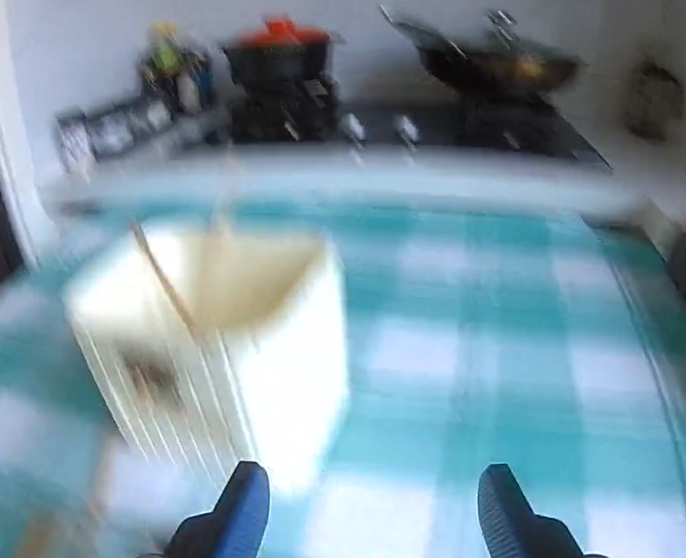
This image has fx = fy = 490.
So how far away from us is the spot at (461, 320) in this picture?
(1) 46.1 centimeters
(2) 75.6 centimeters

1

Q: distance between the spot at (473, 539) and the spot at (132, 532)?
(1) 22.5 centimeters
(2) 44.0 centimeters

1

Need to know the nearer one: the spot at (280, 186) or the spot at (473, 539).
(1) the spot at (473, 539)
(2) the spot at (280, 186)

1

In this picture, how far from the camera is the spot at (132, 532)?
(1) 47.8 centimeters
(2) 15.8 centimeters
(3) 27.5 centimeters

3

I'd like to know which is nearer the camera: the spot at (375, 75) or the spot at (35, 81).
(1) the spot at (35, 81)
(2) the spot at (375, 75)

1

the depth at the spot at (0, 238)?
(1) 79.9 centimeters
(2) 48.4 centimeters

1

